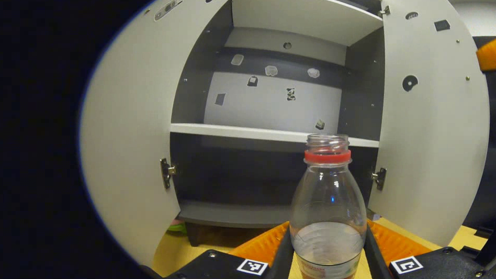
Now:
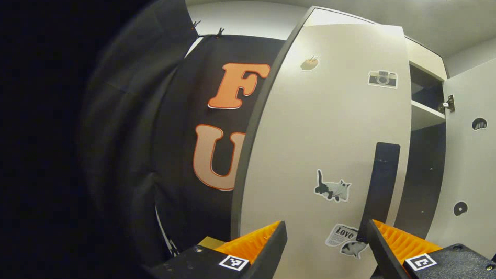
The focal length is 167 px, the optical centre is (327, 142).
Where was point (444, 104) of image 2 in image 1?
[382, 11]
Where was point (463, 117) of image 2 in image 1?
[398, 16]
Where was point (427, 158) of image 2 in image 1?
[369, 56]
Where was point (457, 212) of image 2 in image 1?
[407, 87]
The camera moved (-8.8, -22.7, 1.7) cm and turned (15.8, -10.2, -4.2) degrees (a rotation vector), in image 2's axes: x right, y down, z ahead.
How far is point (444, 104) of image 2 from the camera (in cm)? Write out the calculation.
In image 1: (382, 11)
Lens distortion: too large to triangulate
Estimated depth ≈ 42.1 cm
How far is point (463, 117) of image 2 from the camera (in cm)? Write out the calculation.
In image 1: (398, 16)
Lens distortion: too large to triangulate
Estimated depth ≈ 35.0 cm
